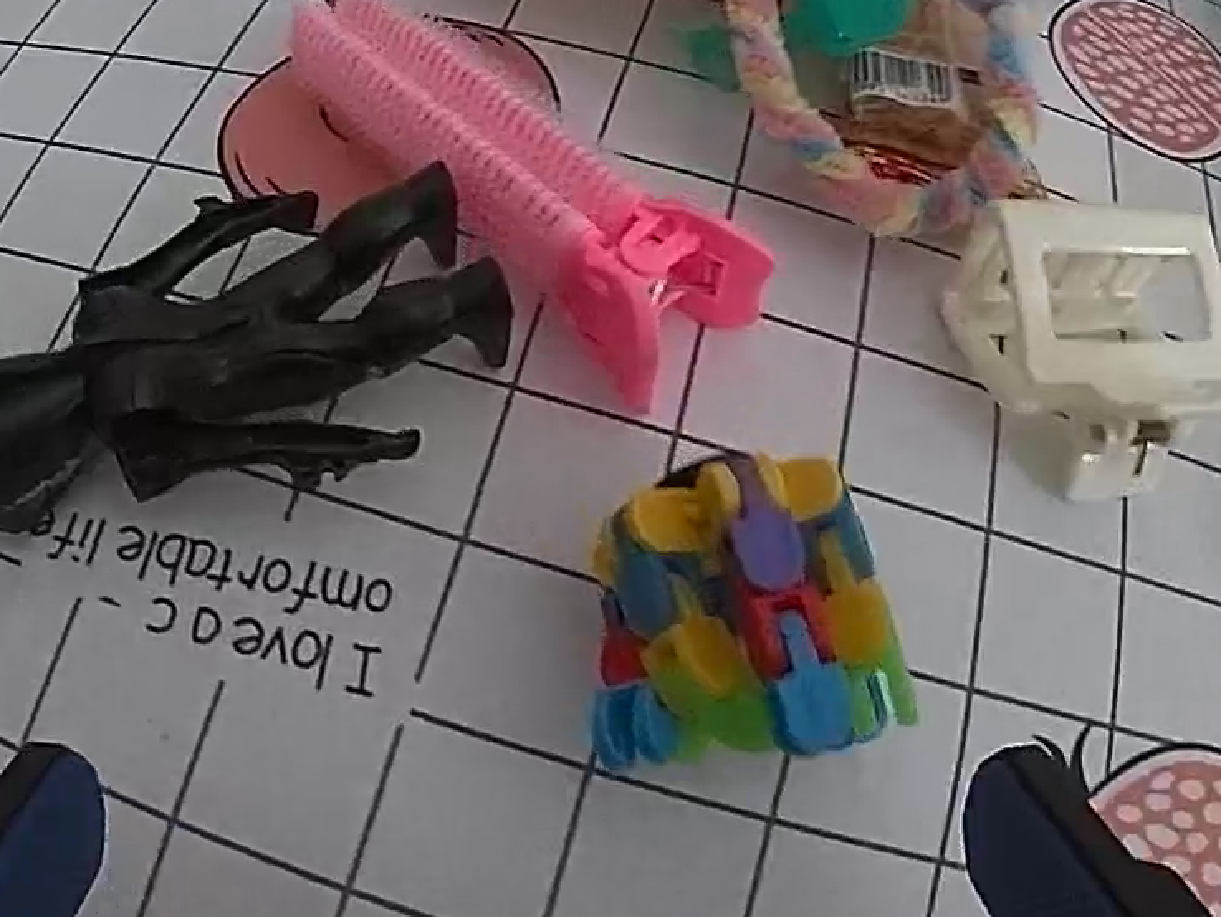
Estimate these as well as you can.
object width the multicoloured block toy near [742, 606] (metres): 0.038
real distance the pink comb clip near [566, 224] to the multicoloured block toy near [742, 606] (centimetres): 7.1
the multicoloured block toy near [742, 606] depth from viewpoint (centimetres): 12.6
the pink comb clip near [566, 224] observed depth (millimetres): 163
